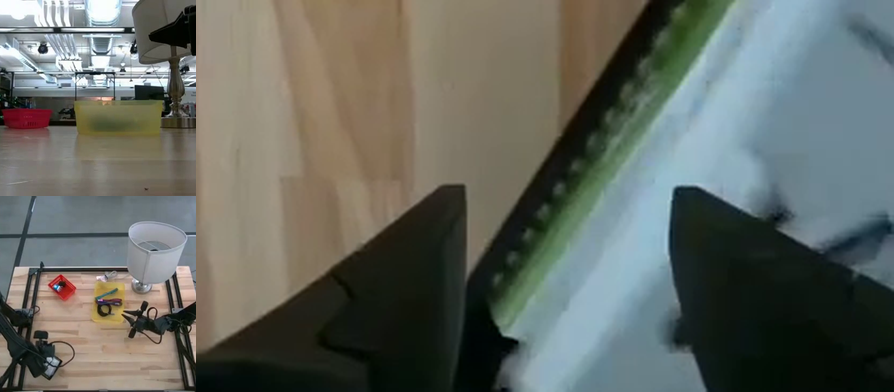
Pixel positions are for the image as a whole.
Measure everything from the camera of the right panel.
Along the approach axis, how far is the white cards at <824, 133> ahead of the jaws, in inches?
Approx. 2.7 in.
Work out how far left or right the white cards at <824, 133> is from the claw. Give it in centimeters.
I'd say 7.2 cm to the right.
